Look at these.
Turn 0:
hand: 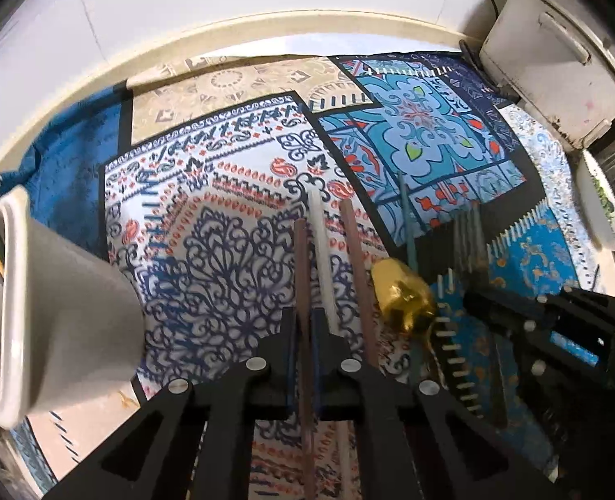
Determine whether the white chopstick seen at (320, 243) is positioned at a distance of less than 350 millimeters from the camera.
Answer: yes
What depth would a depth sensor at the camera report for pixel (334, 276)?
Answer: The depth is 138 millimeters.
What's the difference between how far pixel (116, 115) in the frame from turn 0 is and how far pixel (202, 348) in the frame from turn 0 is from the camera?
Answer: Around 49 millimeters deeper.
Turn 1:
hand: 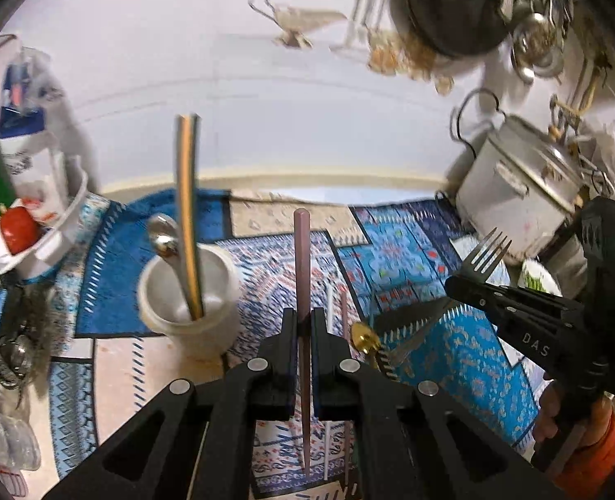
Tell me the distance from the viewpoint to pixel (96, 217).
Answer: I'd say 259 millimeters.
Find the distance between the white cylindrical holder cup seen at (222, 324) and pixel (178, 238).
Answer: Just about 89 millimeters.
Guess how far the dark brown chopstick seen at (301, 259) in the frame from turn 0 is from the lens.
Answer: It's about 137 millimeters away.
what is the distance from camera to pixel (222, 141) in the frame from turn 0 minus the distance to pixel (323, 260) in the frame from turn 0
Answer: The gap is 22 millimeters.
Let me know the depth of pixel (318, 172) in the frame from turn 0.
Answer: 158 millimeters.
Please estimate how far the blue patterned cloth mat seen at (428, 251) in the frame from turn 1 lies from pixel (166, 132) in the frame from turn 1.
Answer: Best guess: 472 millimeters.
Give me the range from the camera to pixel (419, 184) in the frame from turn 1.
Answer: Estimated at 511 millimeters.
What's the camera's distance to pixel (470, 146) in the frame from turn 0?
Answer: Maybe 187 millimeters.
